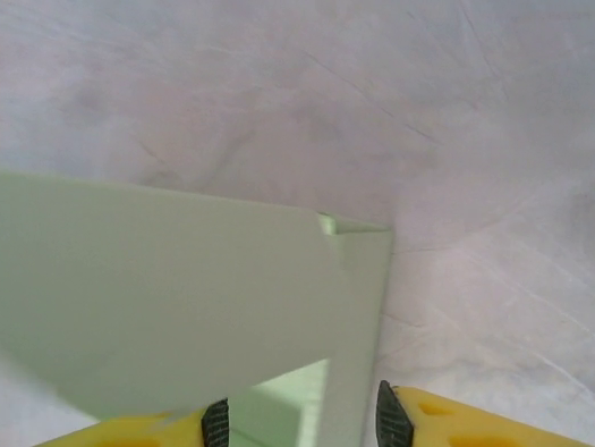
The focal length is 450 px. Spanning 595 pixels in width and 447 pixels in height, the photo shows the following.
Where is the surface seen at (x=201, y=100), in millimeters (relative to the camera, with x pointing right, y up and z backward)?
(-44, 56, -207)

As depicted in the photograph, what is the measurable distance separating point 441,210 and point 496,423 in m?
0.08

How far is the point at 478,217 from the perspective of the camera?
0.452 ft

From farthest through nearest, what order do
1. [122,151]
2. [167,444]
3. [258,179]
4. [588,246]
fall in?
[122,151], [258,179], [588,246], [167,444]

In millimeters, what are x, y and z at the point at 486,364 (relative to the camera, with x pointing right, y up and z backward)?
(59, -44, -136)

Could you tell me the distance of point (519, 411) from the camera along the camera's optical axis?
131 millimetres

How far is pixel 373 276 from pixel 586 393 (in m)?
0.07

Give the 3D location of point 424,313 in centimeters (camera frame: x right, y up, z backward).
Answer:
(4.2, -3.0, -14.8)

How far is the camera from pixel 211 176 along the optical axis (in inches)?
8.02

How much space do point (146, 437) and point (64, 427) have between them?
271mm

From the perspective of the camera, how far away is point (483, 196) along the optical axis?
0.14 m

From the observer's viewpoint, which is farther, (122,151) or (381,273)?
(122,151)

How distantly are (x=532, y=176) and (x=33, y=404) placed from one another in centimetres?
34.3

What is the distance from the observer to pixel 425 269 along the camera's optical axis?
14.7cm

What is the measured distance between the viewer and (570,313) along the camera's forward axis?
4.87 inches

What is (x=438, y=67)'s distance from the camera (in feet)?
0.47

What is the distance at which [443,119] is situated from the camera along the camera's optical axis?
0.14m

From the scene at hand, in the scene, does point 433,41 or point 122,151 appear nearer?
point 433,41

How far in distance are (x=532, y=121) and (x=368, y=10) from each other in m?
0.07

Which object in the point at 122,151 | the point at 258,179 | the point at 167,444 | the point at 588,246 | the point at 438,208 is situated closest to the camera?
the point at 167,444

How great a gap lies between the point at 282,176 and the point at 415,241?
6.0 centimetres

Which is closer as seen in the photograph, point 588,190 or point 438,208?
point 588,190

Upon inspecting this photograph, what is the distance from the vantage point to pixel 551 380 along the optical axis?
0.414 feet
